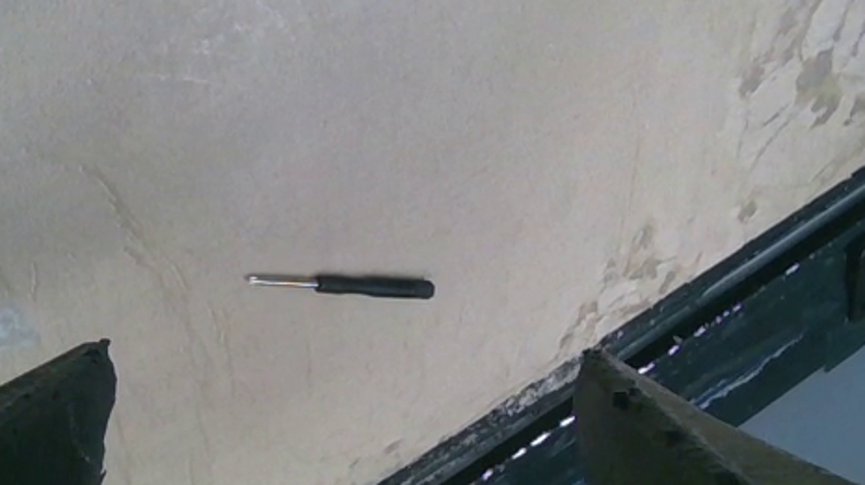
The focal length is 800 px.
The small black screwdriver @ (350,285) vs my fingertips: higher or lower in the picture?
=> higher
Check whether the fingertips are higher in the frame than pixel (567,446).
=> yes
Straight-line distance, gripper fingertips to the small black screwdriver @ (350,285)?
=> 16.4 cm
